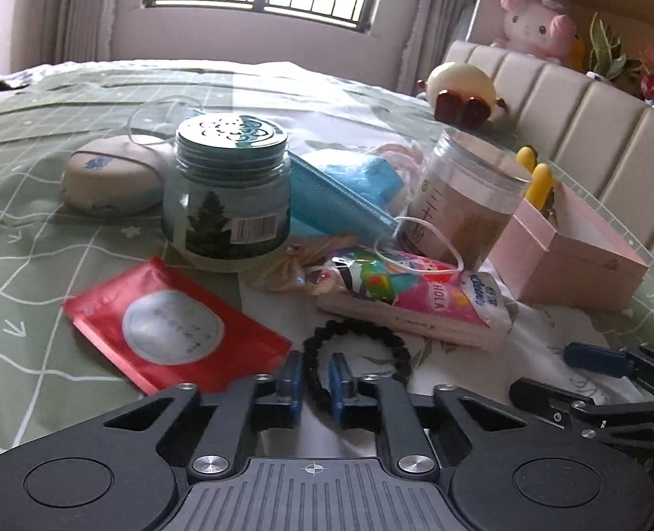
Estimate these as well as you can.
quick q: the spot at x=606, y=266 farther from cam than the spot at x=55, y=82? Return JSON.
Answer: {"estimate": false}
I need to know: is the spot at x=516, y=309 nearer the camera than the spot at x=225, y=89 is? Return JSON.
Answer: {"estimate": true}
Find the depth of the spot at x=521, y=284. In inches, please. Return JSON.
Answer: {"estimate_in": 9.9}
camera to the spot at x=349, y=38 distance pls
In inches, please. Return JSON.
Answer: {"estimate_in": 71.8}
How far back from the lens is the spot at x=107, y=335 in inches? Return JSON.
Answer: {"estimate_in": 5.3}
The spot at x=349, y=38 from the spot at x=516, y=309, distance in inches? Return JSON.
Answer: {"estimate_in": 84.2}
